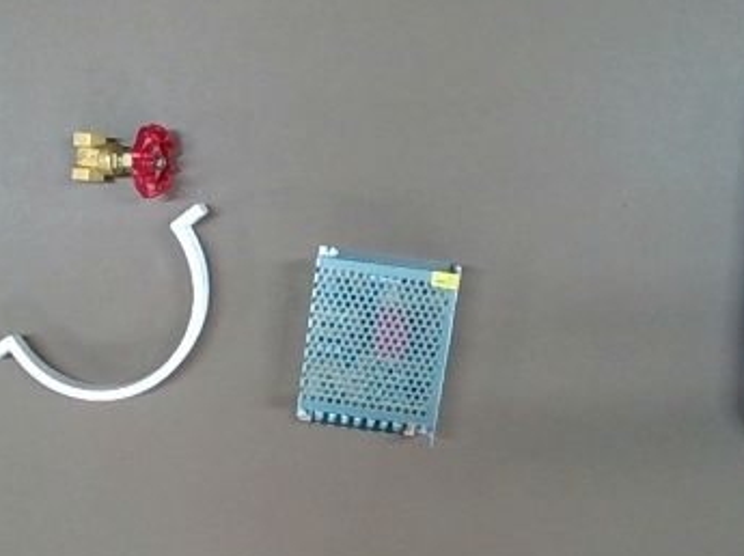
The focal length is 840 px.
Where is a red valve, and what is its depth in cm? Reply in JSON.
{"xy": [156, 149], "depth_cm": 58.0}
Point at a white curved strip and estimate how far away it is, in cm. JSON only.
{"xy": [11, 348], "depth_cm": 62.5}
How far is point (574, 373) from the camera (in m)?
0.613
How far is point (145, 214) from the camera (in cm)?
62.3
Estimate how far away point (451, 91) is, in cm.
59.2
